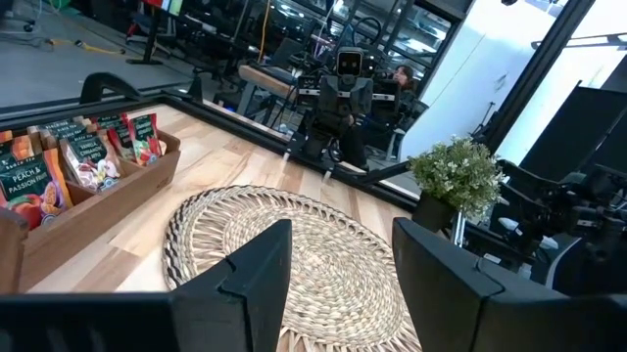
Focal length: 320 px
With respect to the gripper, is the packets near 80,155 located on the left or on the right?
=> Left
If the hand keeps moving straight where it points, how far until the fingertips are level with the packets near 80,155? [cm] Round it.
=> Around 19 cm
